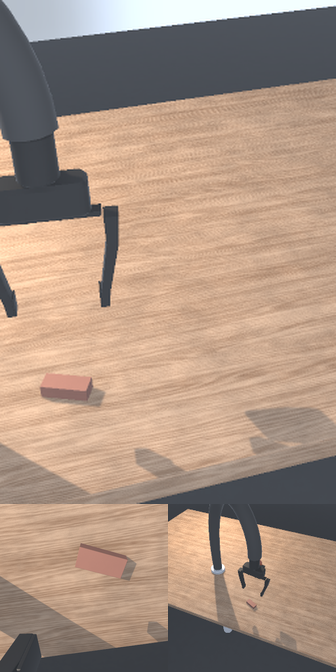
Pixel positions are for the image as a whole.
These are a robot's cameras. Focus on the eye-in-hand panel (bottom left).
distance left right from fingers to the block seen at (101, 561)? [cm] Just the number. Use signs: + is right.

-0.8

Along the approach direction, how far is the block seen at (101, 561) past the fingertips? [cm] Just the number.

11.2

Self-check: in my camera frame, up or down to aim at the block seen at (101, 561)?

up

